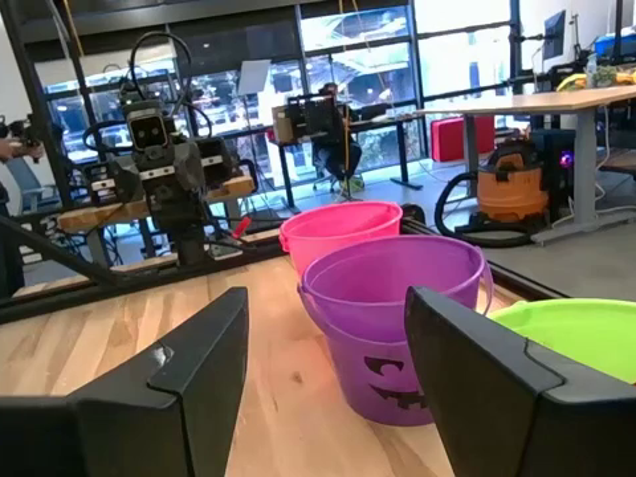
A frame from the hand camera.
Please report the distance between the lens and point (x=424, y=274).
It's about 0.41 m away.

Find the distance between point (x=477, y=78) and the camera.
About 5.44 m.

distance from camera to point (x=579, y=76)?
Approximately 3.41 m.

